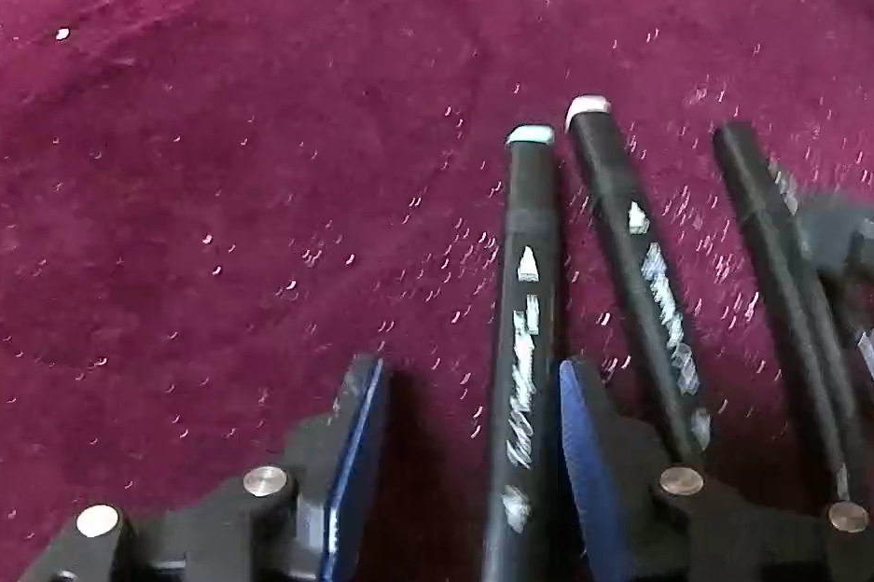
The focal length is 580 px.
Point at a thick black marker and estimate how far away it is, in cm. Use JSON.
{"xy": [645, 279], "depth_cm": 13.1}
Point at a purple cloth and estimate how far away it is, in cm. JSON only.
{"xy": [147, 232], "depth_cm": 14.9}
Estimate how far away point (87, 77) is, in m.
0.186
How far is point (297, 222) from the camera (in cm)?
15.5
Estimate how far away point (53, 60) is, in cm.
19.3
